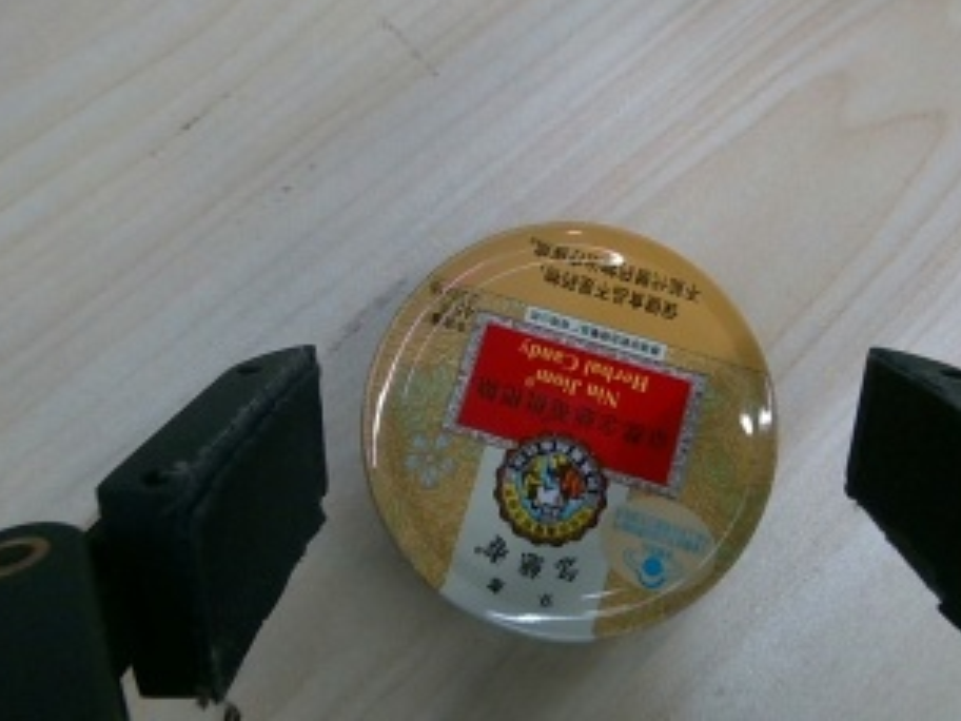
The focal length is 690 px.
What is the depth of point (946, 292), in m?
0.144
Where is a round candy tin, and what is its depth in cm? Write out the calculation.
Pixel: (570, 406)
Endpoints: (569, 226), (569, 640)
Span in pixels = 640 - 226 = 414 px
Real span: about 6.8 cm
Depth = focal length * real span / span in pixels = 690 * 6.8 / 414 = 11.3 cm
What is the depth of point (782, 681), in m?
0.130
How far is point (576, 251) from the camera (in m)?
0.119
